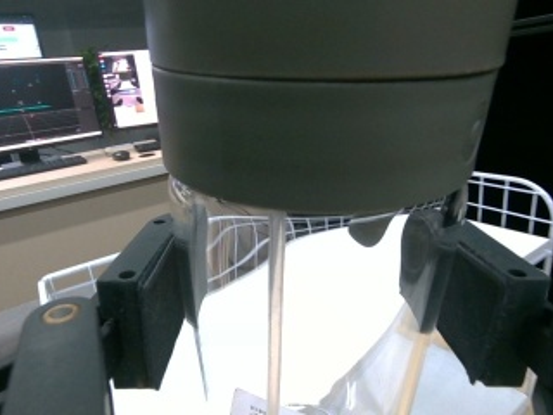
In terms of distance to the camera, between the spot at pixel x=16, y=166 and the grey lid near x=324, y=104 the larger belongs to the spot at pixel x=16, y=166.
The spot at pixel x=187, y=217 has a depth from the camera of 7cm.
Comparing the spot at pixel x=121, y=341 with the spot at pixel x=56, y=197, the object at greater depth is the spot at pixel x=56, y=197.
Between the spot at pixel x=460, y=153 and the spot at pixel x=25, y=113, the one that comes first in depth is the spot at pixel x=460, y=153.
